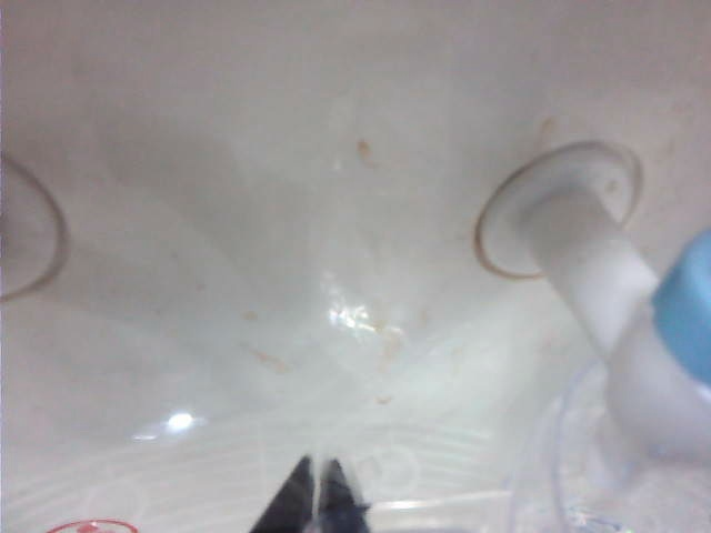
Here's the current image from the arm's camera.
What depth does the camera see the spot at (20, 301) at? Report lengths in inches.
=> 3.4 inches
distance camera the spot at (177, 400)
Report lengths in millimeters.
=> 112 millimeters
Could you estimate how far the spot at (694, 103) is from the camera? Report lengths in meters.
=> 0.090 meters
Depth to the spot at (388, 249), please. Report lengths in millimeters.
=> 96 millimeters
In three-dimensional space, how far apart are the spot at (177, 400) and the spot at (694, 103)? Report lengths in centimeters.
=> 11.8 centimeters
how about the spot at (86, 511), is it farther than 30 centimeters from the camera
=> nope
